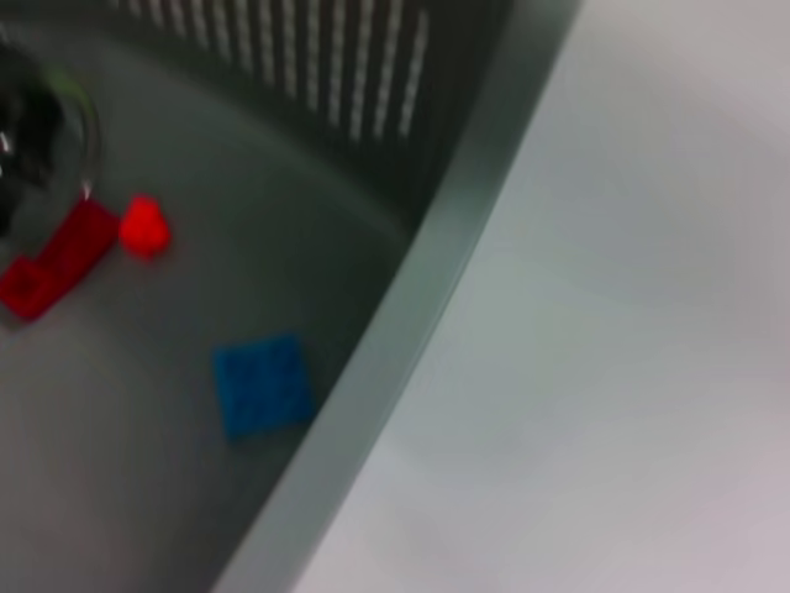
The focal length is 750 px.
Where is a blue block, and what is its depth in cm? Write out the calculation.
Pixel: (262, 376)
Edge pixels: (253, 342), (272, 429)
Apparent span = √((272 − 253)² + (429 − 342)²) = 89 px
Real span ≈ 3.2 cm
Distance = focal length × real span / apparent span = 750 × 3.2 / 89 = 27.0 cm
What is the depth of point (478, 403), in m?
0.280
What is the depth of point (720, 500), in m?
0.276
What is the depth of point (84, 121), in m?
0.296
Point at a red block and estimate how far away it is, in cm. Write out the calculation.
Pixel: (143, 225)
Edge pixels: (134, 253), (158, 206)
Apparent span = √((158 − 134)² + (253 − 206)²) = 53 px
Real span ≈ 2.0 cm
Distance = focal length × real span / apparent span = 750 × 2.0 / 53 = 28.3 cm
